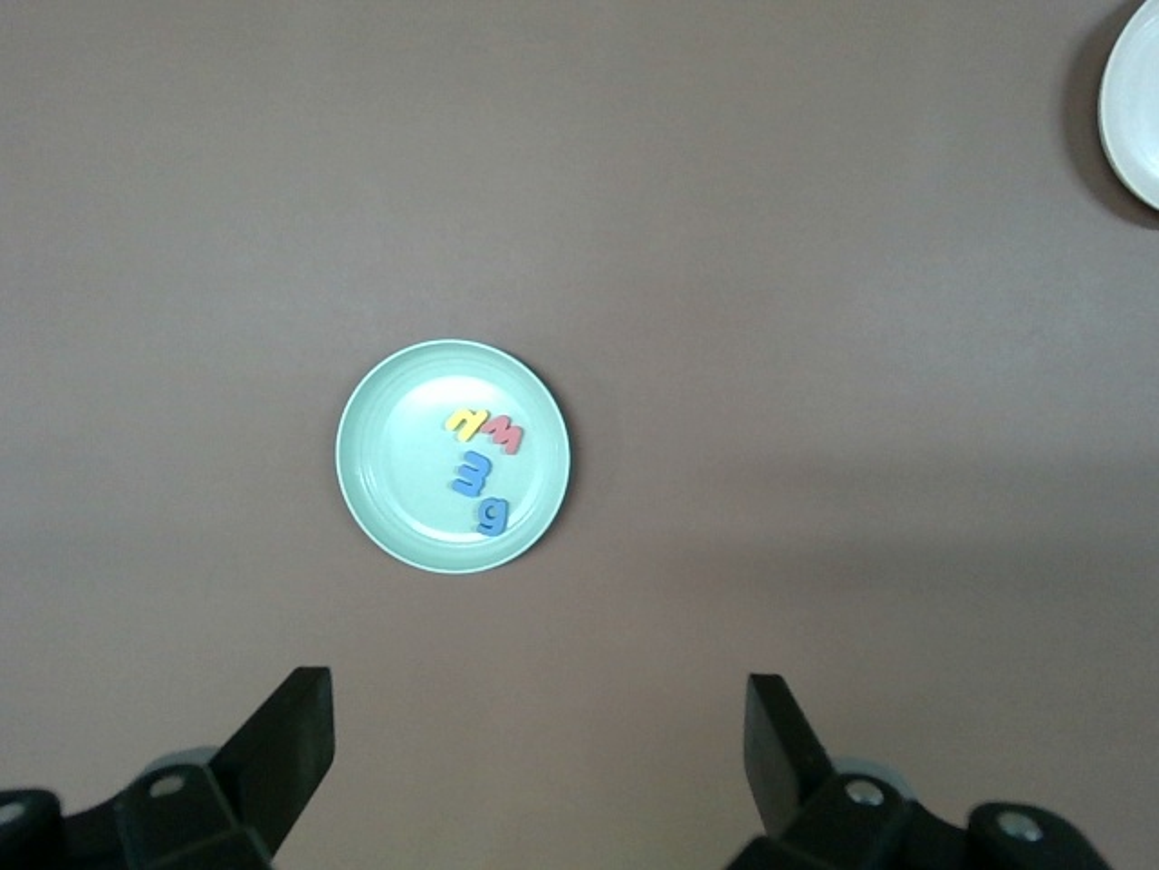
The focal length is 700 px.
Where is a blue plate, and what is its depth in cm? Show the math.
Pixel: (453, 454)
Endpoints: (337, 455), (569, 455)
Span in pixels = 569 − 337 = 232 px
Physical span ≈ 19.7 cm
Distance from the camera = focal length × physical span / span in pixels = 700 × 19.7 / 232 = 59.4 cm
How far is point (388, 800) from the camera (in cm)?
65.0
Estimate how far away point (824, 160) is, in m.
0.582
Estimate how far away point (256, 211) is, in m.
0.601
